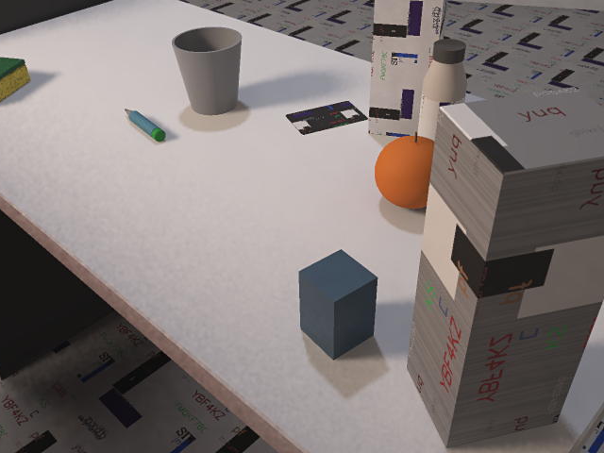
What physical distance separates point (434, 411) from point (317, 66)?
1.901 feet

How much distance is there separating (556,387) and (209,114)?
519 millimetres

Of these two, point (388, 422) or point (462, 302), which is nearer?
point (462, 302)

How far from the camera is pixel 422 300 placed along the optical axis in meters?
0.392

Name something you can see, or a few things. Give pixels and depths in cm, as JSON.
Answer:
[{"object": "marker", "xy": [146, 125], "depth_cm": 71.7}, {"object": "card", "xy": [326, 117], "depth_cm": 74.6}, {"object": "cup", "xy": [209, 69], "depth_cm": 71.4}]

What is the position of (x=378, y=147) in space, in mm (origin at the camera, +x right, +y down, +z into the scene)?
(85, -87, 689)

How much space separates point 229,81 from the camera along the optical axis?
0.738 m

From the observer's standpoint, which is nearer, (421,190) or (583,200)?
(583,200)

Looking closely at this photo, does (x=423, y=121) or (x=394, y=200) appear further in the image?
(x=423, y=121)

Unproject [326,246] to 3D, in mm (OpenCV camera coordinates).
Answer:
(21, 18, 556)

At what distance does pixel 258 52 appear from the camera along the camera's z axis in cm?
91.4

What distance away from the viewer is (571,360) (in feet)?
1.209

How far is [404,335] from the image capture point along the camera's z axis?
0.471 meters

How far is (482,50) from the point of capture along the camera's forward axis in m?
2.619

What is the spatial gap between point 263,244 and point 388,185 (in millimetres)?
126

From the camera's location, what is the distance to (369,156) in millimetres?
676

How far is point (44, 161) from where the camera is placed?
0.683m

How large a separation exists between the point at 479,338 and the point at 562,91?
13.7 centimetres
